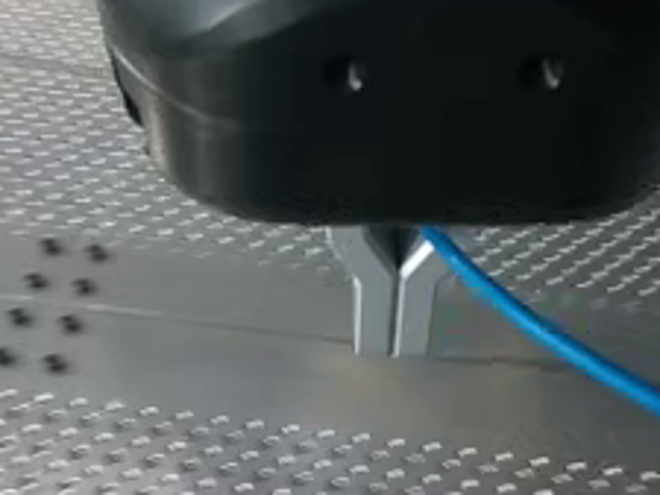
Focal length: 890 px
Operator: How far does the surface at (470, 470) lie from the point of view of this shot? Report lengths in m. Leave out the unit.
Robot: 0.484
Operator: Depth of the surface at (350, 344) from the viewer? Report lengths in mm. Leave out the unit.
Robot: 539
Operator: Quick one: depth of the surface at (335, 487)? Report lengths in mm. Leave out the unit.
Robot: 473
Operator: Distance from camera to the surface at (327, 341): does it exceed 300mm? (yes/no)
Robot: Yes
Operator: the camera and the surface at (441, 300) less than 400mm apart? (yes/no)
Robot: No
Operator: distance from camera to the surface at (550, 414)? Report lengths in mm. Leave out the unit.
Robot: 514
